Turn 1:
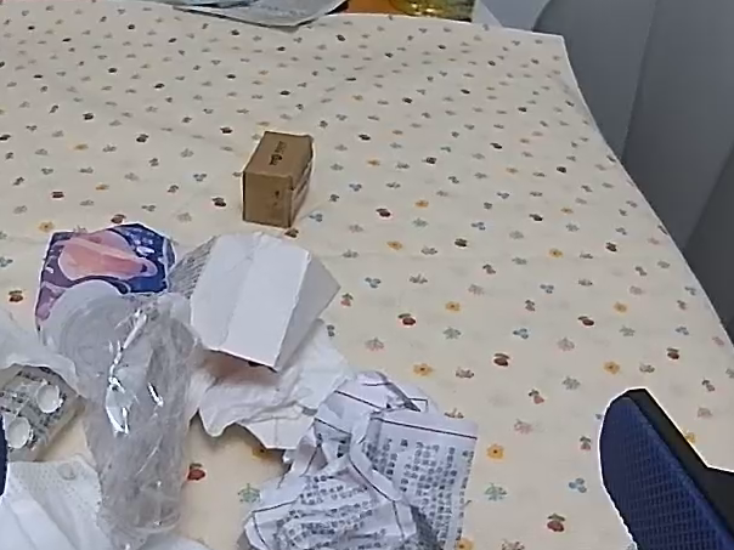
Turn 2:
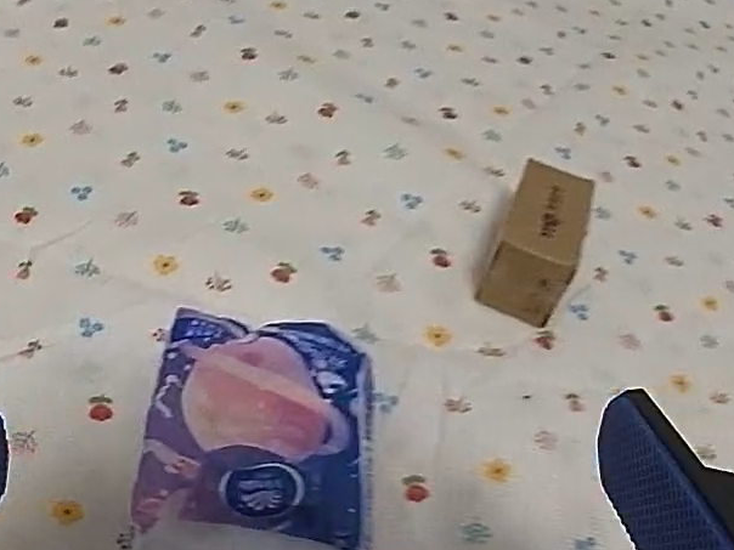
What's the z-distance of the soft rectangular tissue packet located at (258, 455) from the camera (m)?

0.171

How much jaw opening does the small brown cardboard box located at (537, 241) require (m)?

0.030

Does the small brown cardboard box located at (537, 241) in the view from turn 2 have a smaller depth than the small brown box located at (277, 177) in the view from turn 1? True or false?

True.

